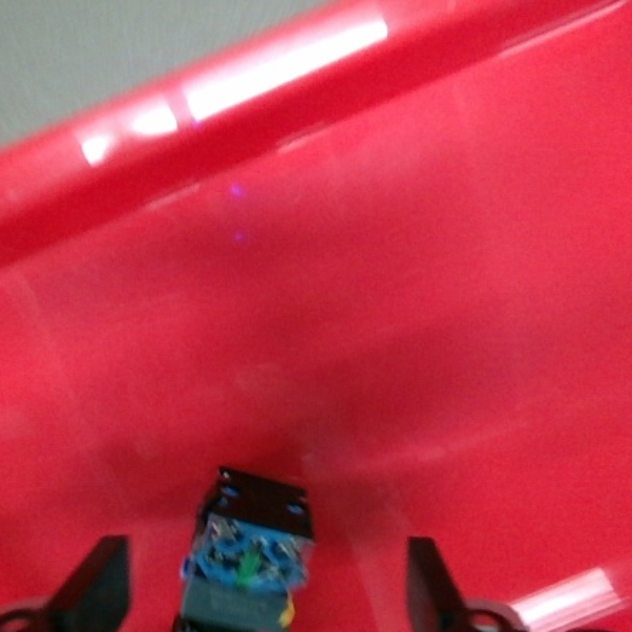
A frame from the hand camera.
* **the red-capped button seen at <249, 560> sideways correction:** left: 0.006 m
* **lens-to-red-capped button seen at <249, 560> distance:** 0.167 m
